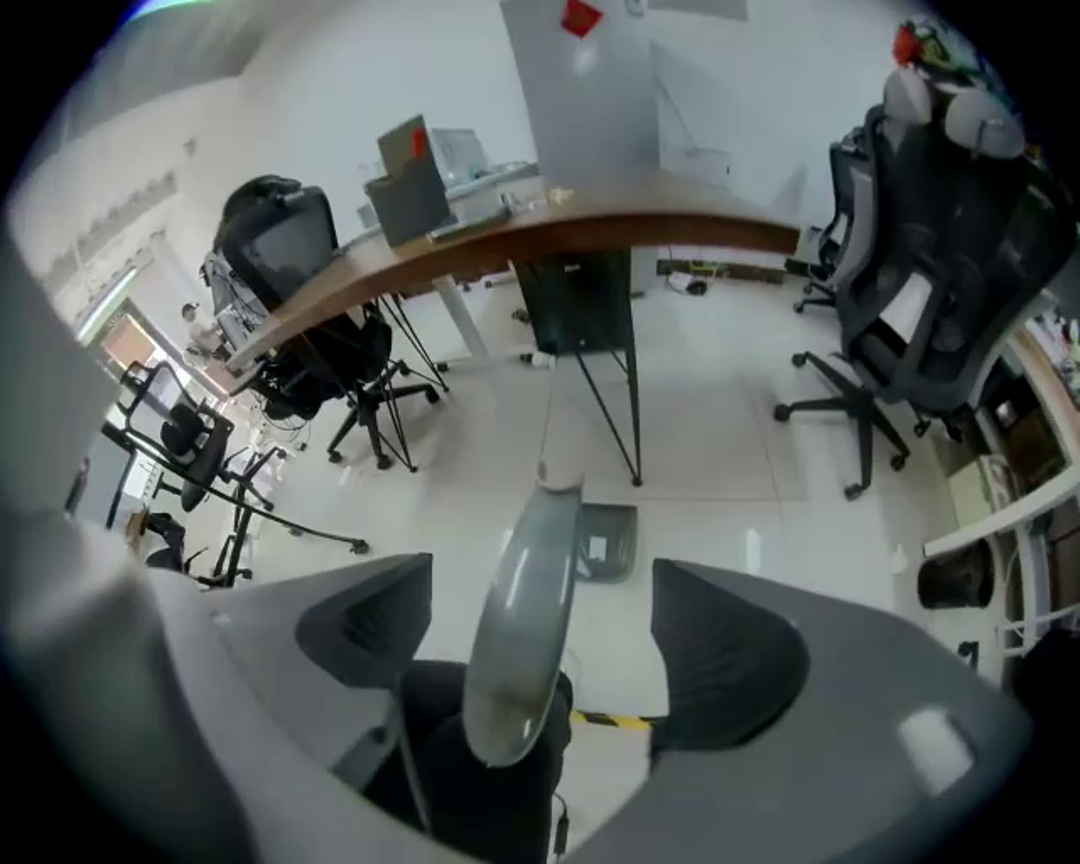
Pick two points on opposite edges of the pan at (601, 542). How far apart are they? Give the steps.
Physical span ≈ 22.5 cm
Edges: (606, 583), (609, 505)
Apparent span = √((609 - 606)² + (583 - 505)²) = 78 px
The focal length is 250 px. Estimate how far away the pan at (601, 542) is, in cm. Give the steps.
Distance from the camera = focal length × physical span / apparent span = 250 × 22.5 / 78 = 72.1 cm
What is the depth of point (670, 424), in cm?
87.4
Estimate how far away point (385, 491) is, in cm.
96.1
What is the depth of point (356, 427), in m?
1.230
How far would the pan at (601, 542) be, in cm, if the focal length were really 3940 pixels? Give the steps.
Distance from the camera = focal length × physical span / apparent span = 3940 × 22.5 / 78 = 1136.5 cm
